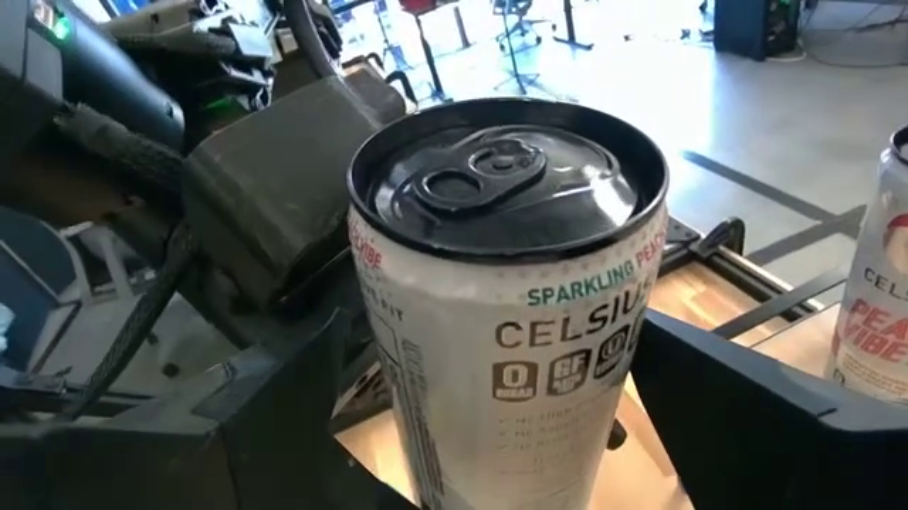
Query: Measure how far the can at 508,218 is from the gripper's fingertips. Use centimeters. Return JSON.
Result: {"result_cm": 4.2}
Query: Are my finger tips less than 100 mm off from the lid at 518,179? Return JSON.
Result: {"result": true}
